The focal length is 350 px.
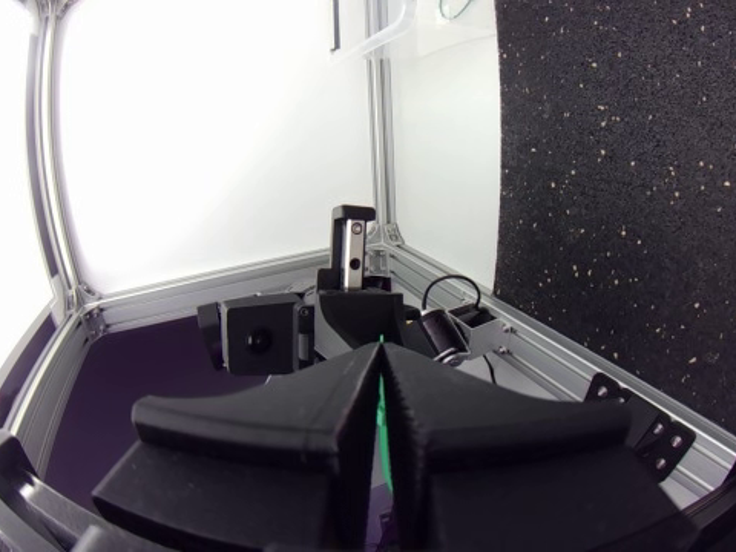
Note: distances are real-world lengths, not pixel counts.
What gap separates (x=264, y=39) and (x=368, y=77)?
0.252 meters

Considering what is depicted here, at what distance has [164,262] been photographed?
66.2 centimetres

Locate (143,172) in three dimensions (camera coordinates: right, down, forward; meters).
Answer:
(-0.462, -0.203, 0.582)

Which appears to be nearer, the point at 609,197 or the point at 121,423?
the point at 609,197

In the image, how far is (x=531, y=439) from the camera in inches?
1.53

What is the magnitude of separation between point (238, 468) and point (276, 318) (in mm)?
169

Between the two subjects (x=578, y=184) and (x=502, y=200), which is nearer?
(x=578, y=184)

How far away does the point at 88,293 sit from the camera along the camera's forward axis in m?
0.574

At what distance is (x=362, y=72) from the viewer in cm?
69.3

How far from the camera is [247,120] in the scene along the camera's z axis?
0.638 m

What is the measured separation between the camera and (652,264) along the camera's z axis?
0.893 feet

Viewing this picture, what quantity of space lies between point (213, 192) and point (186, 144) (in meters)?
0.118

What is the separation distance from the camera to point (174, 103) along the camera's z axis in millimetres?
561

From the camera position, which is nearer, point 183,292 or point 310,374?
point 310,374

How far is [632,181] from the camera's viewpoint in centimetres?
27.3

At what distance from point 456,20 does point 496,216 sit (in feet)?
1.108

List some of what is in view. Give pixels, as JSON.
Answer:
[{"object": "green strip", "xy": [381, 417]}]

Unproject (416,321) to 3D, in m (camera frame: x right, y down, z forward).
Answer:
(0.064, 0.061, 0.461)
